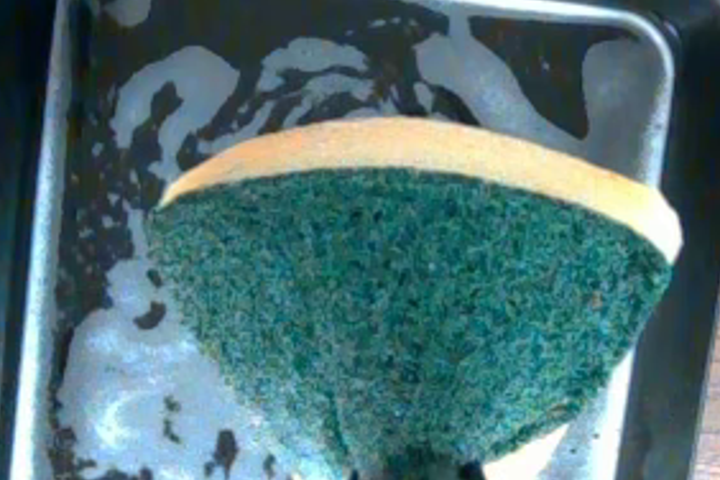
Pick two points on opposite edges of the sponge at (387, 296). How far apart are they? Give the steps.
Actual span ≈ 5.7 cm
Opposite edges: (177, 296), (657, 296)
Apparent span = 657 - 177 = 480 px
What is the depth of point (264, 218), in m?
0.092
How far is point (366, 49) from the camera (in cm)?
22.8
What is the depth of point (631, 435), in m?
0.234
